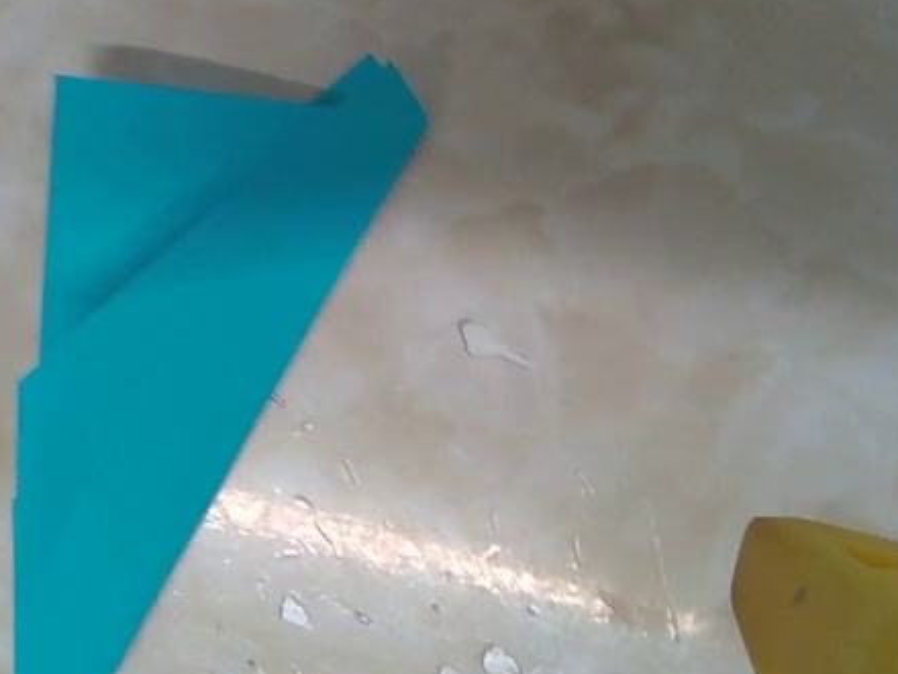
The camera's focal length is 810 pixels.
To point right at the teal paper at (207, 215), I need to shift 0.03 meters to the left and 0.00 meters up.
The teal paper lies at roughly 0.18 meters from the camera.
